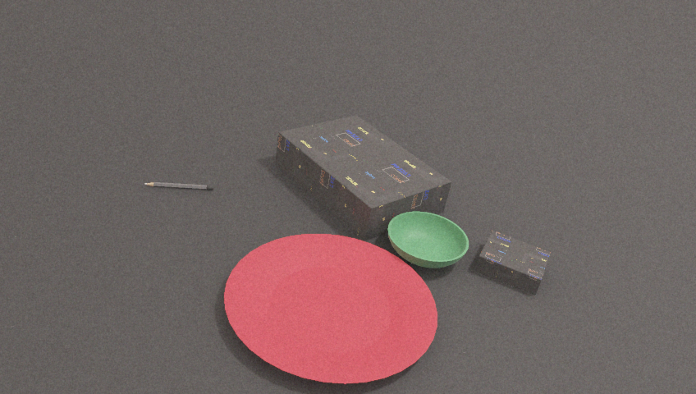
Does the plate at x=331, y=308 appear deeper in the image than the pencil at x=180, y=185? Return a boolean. False
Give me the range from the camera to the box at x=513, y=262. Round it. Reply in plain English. The distance from the camera to the box at x=513, y=262 is 86 centimetres.
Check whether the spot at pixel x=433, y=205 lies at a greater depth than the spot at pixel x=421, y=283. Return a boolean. True
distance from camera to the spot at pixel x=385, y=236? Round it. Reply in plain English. The camera is separated from the spot at pixel x=385, y=236 by 91 centimetres.
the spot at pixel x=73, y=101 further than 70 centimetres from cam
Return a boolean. True
